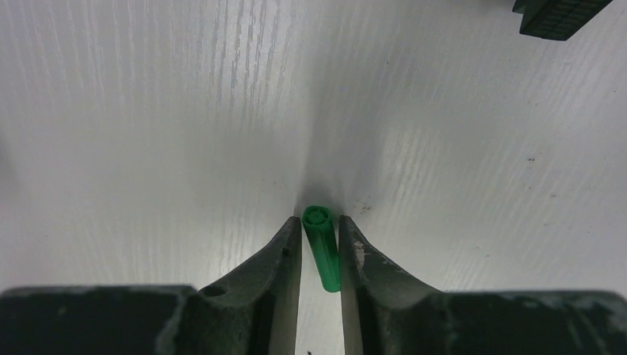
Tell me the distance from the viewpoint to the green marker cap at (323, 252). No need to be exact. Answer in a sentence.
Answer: From where the picture was taken, the green marker cap at (323, 252) is about 148 mm away.
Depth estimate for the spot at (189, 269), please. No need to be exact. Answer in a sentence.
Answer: Looking through the camera, the spot at (189, 269) is about 169 mm away.
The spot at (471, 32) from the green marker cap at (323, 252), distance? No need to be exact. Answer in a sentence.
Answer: Going straight from the spot at (471, 32) to the green marker cap at (323, 252) covers 100 mm.
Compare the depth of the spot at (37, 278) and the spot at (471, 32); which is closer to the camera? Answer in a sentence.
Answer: In the comparison between the spot at (37, 278) and the spot at (471, 32), the closer to the camera is the spot at (471, 32).
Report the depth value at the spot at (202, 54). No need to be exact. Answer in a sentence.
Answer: In camera coordinates, the spot at (202, 54) has a depth of 121 mm.
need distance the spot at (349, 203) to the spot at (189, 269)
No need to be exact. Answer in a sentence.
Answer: A string stretched from the spot at (349, 203) to the spot at (189, 269) would measure 87 mm.
